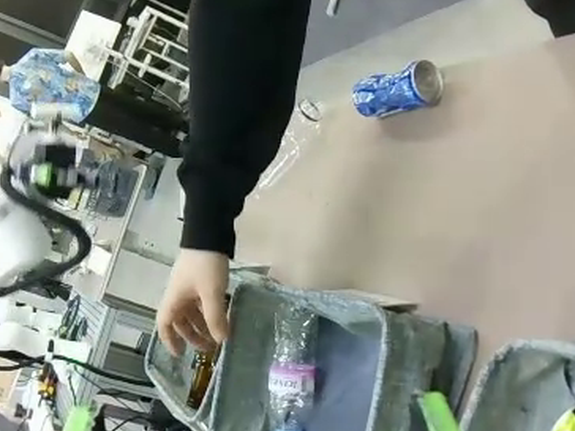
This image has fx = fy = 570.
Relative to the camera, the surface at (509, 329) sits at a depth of 47.3 cm.
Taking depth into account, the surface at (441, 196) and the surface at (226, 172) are 23.5 cm apart.
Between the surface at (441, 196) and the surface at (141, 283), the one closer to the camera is the surface at (441, 196).
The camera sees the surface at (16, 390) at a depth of 297.9 cm.
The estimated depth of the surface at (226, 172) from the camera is 58.3 cm.
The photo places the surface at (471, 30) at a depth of 205.6 cm.
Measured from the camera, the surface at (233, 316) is 68.2 cm away.
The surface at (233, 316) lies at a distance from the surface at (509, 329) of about 33.7 cm.
